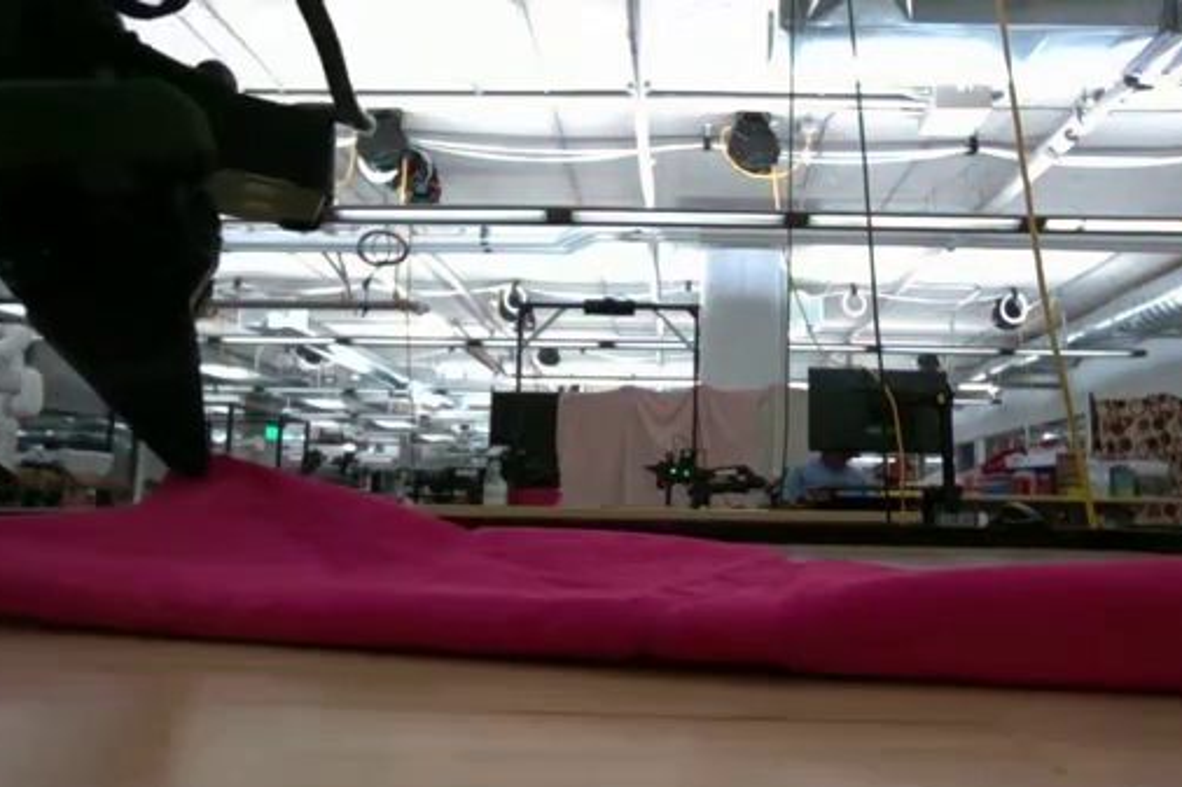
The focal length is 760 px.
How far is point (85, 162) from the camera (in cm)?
19.2
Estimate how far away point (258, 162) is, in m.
0.274
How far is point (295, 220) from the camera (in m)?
0.320
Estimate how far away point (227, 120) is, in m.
0.271
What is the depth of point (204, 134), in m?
0.203
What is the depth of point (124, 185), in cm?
25.0
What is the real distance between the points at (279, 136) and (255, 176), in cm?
1.7
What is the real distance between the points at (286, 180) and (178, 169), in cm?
3.6
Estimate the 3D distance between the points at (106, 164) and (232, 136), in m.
0.070
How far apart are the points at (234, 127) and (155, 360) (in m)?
0.089
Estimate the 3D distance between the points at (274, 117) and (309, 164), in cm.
2.0
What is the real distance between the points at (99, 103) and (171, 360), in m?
0.089
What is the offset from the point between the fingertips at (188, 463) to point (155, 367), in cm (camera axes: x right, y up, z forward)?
0.0, 3.3, -1.8
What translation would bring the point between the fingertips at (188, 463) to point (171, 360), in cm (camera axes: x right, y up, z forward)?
0.4, 3.5, -1.6
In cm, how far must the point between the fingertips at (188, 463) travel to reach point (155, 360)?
3.9
